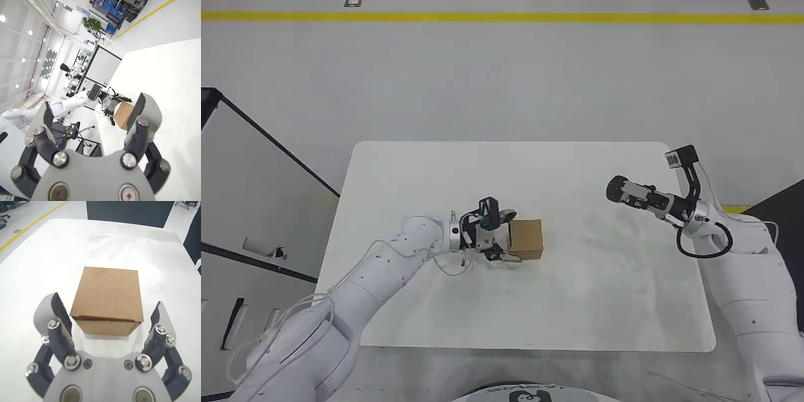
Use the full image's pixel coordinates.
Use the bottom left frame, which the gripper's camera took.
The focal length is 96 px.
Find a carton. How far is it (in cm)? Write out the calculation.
Pixel: (107, 303)
Edge pixels: (74, 299), (141, 304)
Apparent size = √((141 - 74)² + (304 - 299)²) = 67 px
Physical size ≈ 8.2 cm
Distance = focal length × physical size / apparent size = 96 × 8.2 / 67 = 11.7 cm
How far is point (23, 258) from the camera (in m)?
0.278
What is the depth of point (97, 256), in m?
0.294
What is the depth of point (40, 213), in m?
2.269
